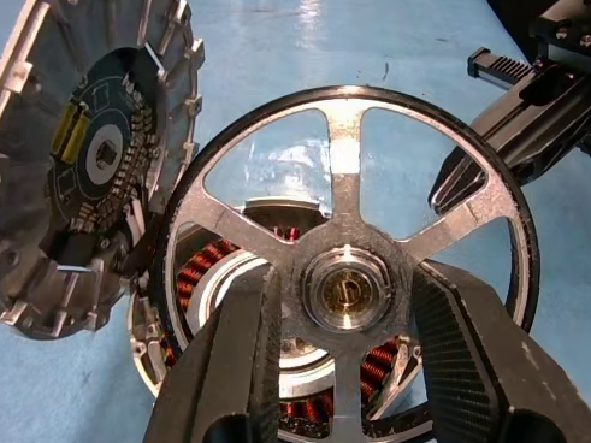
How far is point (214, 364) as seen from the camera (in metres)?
0.066

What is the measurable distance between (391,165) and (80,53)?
0.189 metres

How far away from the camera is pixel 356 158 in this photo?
0.098 meters

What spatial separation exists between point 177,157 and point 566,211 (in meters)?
0.198

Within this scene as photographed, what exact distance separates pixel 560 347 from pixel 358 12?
0.337 m

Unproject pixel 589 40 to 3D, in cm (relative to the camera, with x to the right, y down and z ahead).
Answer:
(10.1, -6.2, 16.1)

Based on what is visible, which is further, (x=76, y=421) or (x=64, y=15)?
(x=76, y=421)

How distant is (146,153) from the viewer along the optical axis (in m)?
0.138

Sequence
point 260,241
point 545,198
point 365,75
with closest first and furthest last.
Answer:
point 260,241 → point 545,198 → point 365,75

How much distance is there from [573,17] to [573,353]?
0.410 feet

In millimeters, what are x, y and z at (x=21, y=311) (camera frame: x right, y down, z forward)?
(-54, 18, 94)

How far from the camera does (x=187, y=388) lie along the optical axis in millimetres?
64

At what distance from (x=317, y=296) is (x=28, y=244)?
5.8cm

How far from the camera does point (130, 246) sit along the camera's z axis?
5.43 inches

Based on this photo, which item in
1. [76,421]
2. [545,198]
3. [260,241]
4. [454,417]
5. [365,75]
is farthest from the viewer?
[365,75]

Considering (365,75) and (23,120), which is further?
(365,75)

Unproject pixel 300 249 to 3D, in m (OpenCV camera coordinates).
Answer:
(0.001, 0.006, 0.098)

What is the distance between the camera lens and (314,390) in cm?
12.7

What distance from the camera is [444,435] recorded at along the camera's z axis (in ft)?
0.249

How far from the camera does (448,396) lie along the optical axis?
7.4 cm

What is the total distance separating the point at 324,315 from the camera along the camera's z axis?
0.097 metres

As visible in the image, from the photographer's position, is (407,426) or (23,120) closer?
(23,120)
